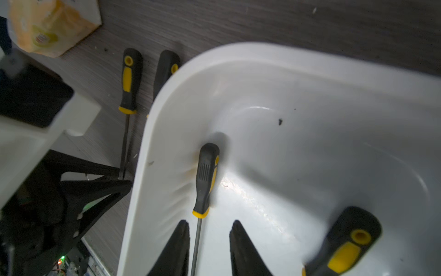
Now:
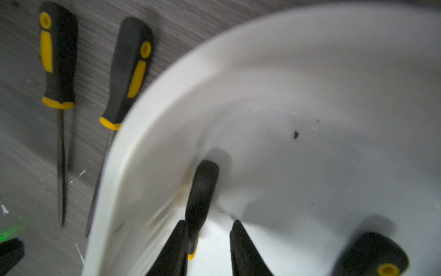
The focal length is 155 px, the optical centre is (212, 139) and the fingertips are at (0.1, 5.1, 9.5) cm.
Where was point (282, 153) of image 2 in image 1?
[271, 136]
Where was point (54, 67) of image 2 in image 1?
[131, 88]
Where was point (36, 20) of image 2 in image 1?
[118, 59]
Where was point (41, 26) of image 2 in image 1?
[125, 63]
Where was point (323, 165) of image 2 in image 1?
[305, 145]
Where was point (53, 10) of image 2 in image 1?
[134, 54]
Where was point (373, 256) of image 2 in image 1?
[349, 226]
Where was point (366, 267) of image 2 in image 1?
[343, 234]
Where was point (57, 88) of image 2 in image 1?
[130, 101]
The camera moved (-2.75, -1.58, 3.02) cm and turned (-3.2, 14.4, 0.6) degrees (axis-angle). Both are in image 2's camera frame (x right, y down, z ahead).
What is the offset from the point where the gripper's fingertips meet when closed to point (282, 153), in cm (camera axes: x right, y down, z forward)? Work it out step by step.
Same point in image 1: (271, 136)
Lens distortion: small
Corrected for the turn = (271, 136) rotated by (3.2, -14.4, -0.6) degrees = (230, 127)
Shift in x = 230 − 282 = -52 px
Pixels from centre = 230 − 212 = 18 px
Depth = (focal length × move right − pixels from centre × move ahead) ÷ shift = (155 × (-2.75) − 18 × 3.02) ÷ (-52) = (-426.25 − 54.36) ÷ (-52) = -480.61 ÷ (-52) = 9.2 cm
Right of the camera = (x − centre x) × depth ÷ focal length = (282 − 212) × 9.2 ÷ 155 = 4.2 cm
Down from the camera = (y − centre y) × depth ÷ focal length = (153 − 139) × 9.2 ÷ 155 = 0.8 cm
From the fingertips = (right, down, depth) − fingertips = (4.2, 0.8, 9.2) − (0.1, 5.1, 9.5) = (4.1, -4.3, -0.3) cm
Between the fingers? no
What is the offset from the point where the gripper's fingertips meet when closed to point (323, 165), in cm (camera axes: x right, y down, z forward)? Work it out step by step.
Same point in image 1: (305, 145)
Lens distortion: small
Corrected for the turn = (305, 145) rotated by (3.2, -14.4, -0.6) degrees = (258, 135)
Shift in x = 258 − 323 = -65 px
Pixels from centre = 258 − 212 = 46 px
Depth = (focal length × move right − pixels from centre × move ahead) ÷ shift = (155 × (-2.75) − 46 × 3.02) ÷ (-65) = (-426.25 − 138.92) ÷ (-65) = -565.17 ÷ (-65) = 8.7 cm
Right of the camera = (x − centre x) × depth ÷ focal length = (323 − 212) × 8.7 ÷ 155 = 6.2 cm
Down from the camera = (y − centre y) × depth ÷ focal length = (165 − 139) × 8.7 ÷ 155 = 1.5 cm
From the fingertips = (right, down, depth) − fingertips = (6.2, 1.5, 8.7) − (0.1, 5.1, 9.5) = (6.1, -3.6, -0.8) cm
Between the fingers? no
